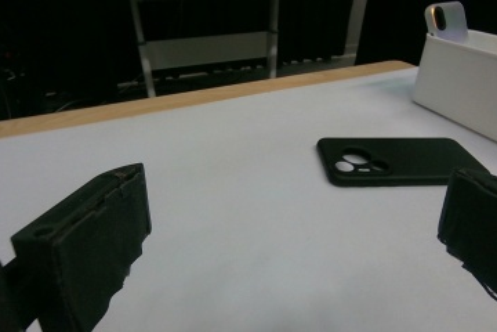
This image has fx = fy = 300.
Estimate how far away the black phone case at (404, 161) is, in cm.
31.9
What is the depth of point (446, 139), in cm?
34.6
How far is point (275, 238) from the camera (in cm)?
23.1
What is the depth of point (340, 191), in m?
0.279
